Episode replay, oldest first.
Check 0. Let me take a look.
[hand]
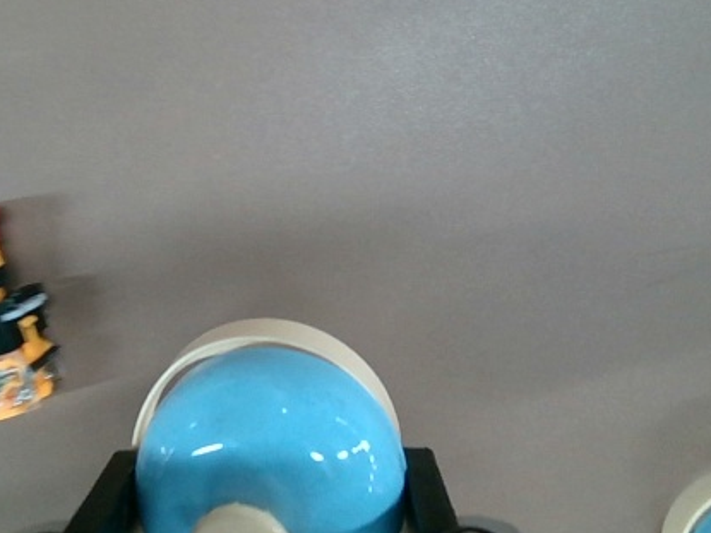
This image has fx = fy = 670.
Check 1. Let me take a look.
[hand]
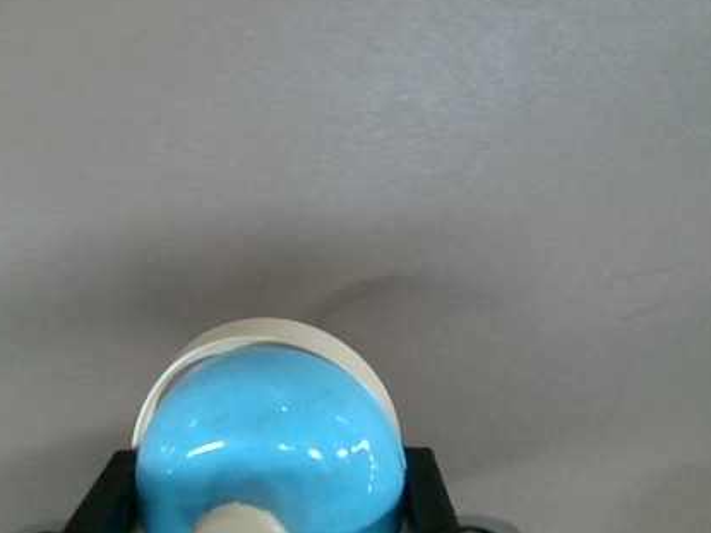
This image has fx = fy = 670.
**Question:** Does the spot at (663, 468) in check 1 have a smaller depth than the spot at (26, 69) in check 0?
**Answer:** Yes

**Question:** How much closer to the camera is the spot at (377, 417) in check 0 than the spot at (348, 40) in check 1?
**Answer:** 5.0 cm

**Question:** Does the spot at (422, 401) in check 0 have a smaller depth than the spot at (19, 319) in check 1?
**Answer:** No

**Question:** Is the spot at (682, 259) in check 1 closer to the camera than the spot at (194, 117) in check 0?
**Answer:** Yes

